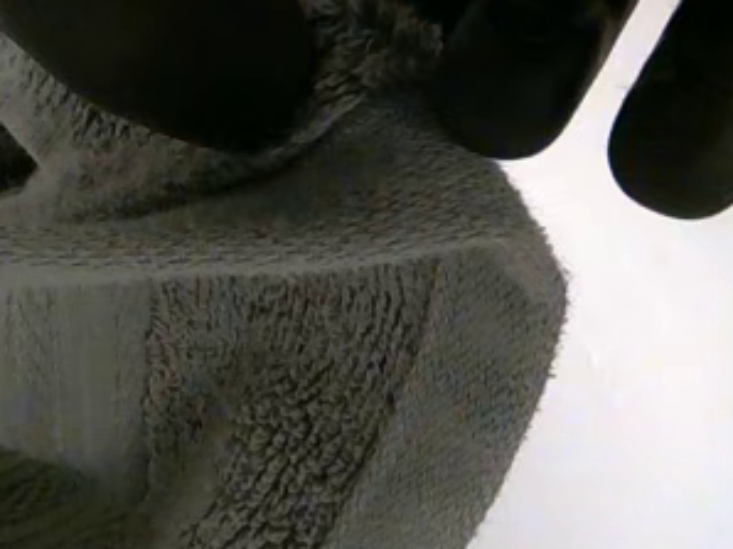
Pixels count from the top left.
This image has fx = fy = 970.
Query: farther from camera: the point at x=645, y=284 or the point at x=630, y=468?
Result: The point at x=645, y=284.
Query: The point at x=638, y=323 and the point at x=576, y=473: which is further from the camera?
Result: The point at x=638, y=323.
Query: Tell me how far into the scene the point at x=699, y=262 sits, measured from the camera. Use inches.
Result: ~16 inches.
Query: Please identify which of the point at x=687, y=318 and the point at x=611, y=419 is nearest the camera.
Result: The point at x=611, y=419.
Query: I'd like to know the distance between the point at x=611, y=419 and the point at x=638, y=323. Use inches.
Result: ~2 inches.
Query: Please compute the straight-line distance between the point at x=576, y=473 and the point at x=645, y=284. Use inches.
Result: ~4 inches.
